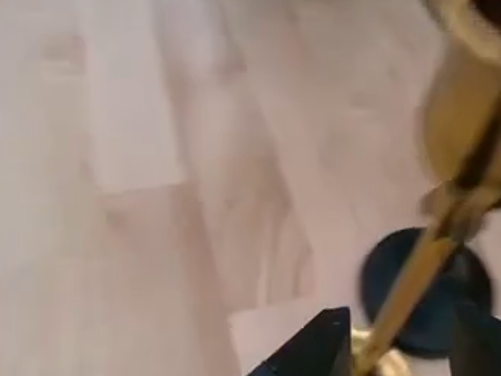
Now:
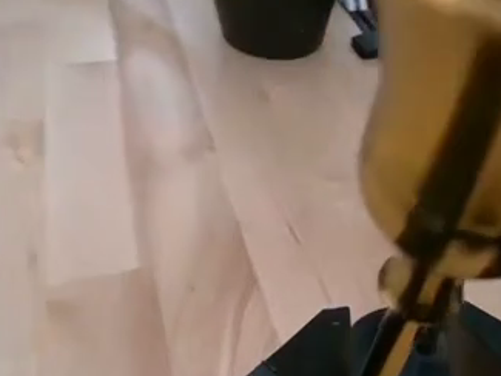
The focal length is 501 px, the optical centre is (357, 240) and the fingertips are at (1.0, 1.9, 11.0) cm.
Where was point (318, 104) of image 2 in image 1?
[345, 25]
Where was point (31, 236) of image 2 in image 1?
[82, 147]
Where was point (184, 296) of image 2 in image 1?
[224, 211]
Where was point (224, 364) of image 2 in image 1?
[263, 276]
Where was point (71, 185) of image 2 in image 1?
[113, 100]
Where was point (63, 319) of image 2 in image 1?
[118, 228]
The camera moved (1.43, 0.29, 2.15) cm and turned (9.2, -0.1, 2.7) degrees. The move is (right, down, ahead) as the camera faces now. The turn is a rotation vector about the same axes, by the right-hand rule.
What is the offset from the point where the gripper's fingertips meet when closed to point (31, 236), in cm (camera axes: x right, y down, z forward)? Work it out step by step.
In image 1: (82, 147)
Lens distortion: small
Without the rotation = (82, 147) rotated by (-9.2, 0.1, -2.7) degrees = (85, 241)
Shift in x = 85 − 31 = 54 px
Pixels from centre = 85 − 357 = -272 px
Depth = (focal length × move right − pixels from centre × move ahead) / shift = (501 × 1.43 − (-272) × 2.15) / 54 = (716.43 − (-584.8)) / 54 = 1301.23 / 54 = 24.1 cm
Right of the camera = (x − centre x) × depth / focal length = (31 − 357) × 24.1 / 501 = -15.7 cm
Down from the camera = (y − centre y) × depth / focal length = (236 − 240) × 24.1 / 501 = -0.2 cm
Offset = (right, down, depth) − fingertips = (-15.7, -0.2, 24.1) − (1.0, 1.9, 11.0) = (-16.7, -2.1, 13.1) cm
If I closed now, would that point be between the fingertips? no
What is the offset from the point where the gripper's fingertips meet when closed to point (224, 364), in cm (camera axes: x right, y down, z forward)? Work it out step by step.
In image 1: (263, 276)
Lens distortion: small
Without the rotation = (263, 276) rotated by (-9.2, 0.1, -2.7) degrees = (265, 363)
Shift in x = 265 − 224 = 41 px
Pixels from centre = 265 − 357 = -92 px
Depth = (focal length × move right − pixels from centre × move ahead) / shift = (501 × 1.43 − (-92) × 2.15) / 41 = (716.43 − (-197.8)) / 41 = 914.23 / 41 = 22.3 cm
Right of the camera = (x − centre x) × depth / focal length = (224 − 357) × 22.3 / 501 = -5.9 cm
Down from the camera = (y − centre y) × depth / focal length = (364 − 240) × 22.3 / 501 = 5.5 cm
Offset = (right, down, depth) − fingertips = (-5.9, 5.5, 22.3) − (1.0, 1.9, 11.0) = (-6.9, 3.6, 11.3) cm
If I closed now, would that point be between the fingertips? no
